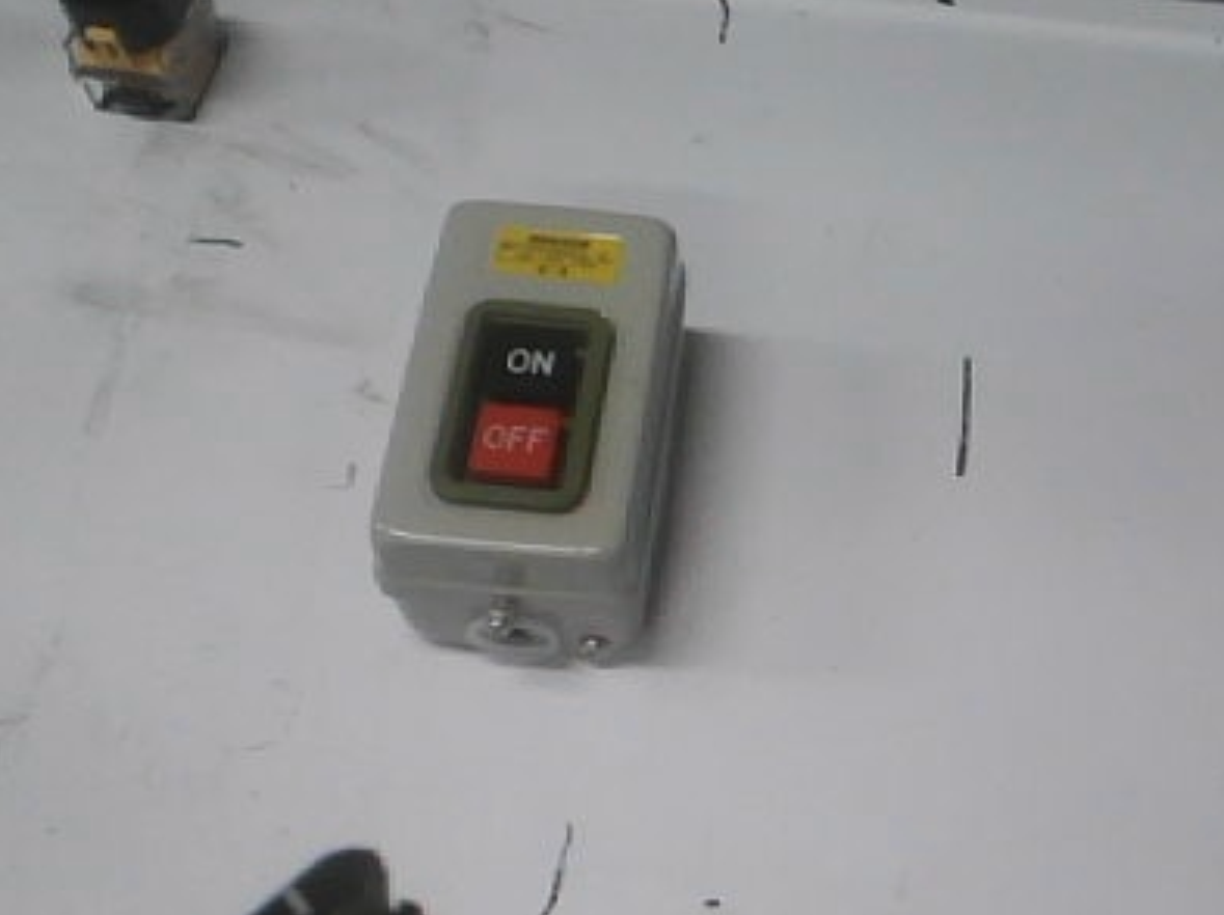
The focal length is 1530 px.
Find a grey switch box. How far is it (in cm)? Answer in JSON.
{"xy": [521, 471], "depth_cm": 32.5}
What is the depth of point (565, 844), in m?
0.340
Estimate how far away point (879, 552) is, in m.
0.380
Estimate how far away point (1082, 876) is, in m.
0.342
